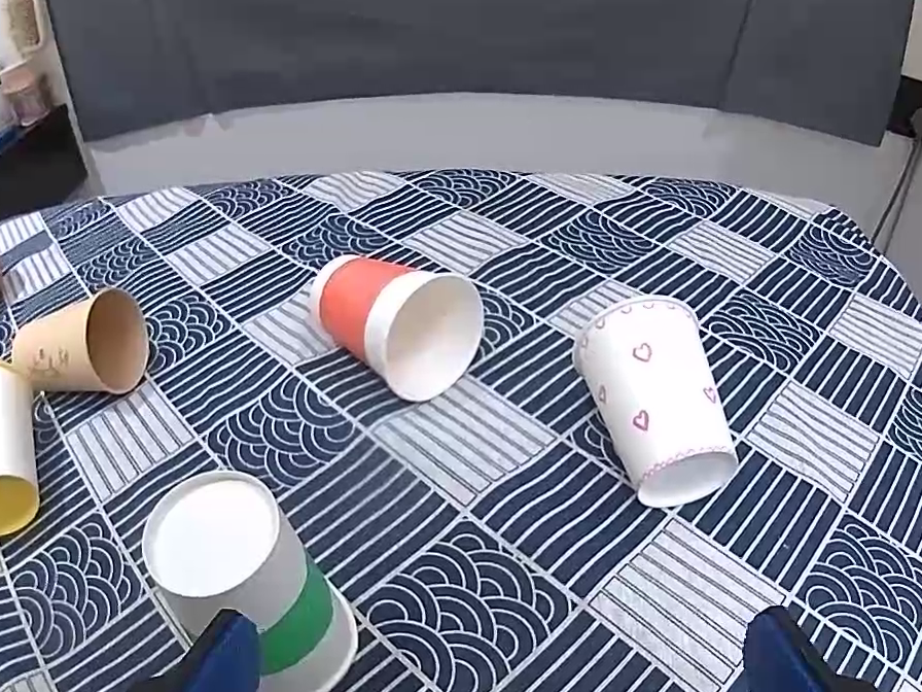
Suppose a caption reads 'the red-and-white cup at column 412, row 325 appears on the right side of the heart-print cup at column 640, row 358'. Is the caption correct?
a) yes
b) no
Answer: b)
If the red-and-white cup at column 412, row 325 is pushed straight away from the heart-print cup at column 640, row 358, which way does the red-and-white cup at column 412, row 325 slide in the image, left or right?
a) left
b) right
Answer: a)
